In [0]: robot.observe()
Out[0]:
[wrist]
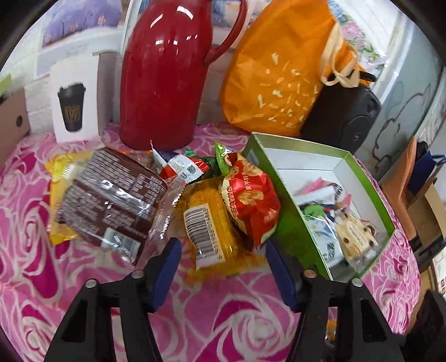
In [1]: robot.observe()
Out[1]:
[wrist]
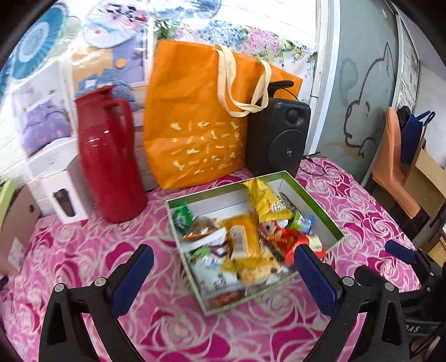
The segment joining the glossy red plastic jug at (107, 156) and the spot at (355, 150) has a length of 112 cm.
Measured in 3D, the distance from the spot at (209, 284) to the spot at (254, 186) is 19 cm.
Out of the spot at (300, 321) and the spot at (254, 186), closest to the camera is the spot at (300, 321).
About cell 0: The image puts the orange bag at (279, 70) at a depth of 23 cm.
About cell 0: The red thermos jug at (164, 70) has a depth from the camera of 17 cm.
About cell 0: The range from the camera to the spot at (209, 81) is 29 cm.
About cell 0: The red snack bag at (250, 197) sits 16 cm from the camera.
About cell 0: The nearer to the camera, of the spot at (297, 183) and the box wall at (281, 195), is the box wall at (281, 195).
